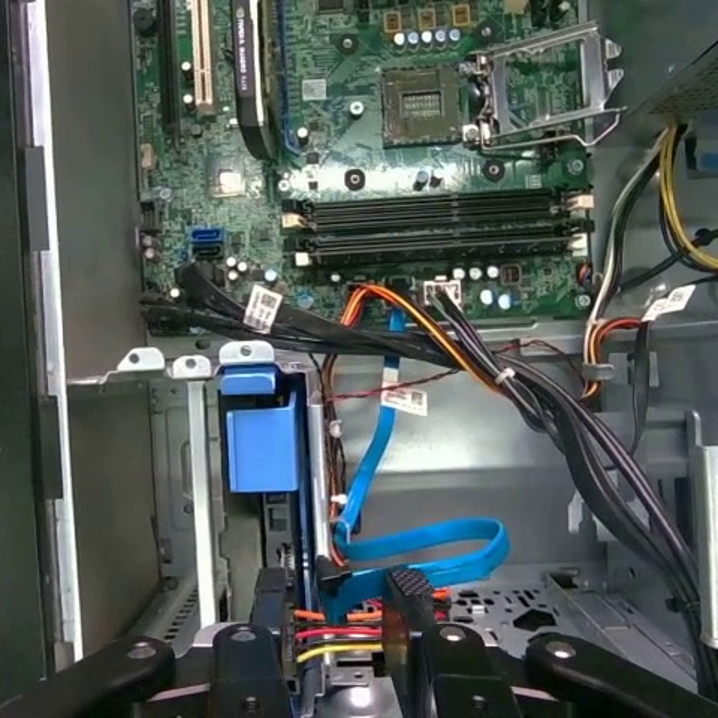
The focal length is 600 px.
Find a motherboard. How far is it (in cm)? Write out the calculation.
Location: (317, 163)
Opposite edges: (139, 161), (588, 161)
Span in pixels = 588 - 139 = 449 px
Real span: about 24.6 cm
Depth = focal length * real span / span in pixels = 600 * 24.6 / 449 = 32.9 cm
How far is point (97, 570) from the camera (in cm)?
24.4
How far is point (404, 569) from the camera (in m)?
0.157
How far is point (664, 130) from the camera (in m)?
0.307
